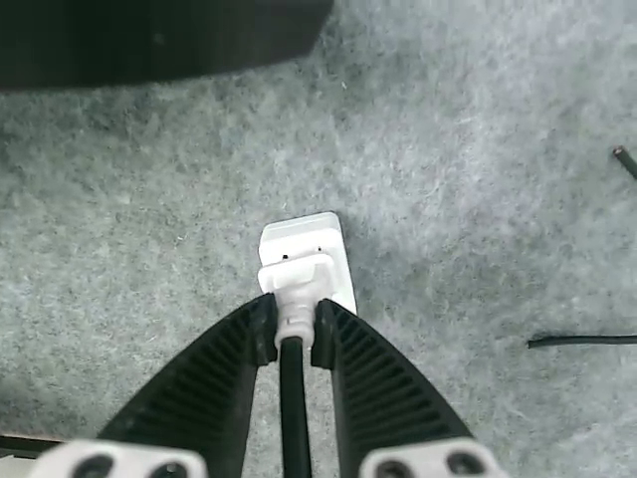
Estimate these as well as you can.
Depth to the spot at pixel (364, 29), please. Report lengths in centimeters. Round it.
Roughly 15 cm.

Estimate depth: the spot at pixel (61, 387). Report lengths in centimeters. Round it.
Roughly 20 cm.

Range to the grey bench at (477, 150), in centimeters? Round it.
Roughly 16 cm.

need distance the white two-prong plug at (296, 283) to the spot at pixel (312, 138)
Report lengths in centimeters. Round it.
Roughly 5 cm.

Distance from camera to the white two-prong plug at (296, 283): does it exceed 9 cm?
Yes.

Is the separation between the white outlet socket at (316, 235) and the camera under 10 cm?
No.

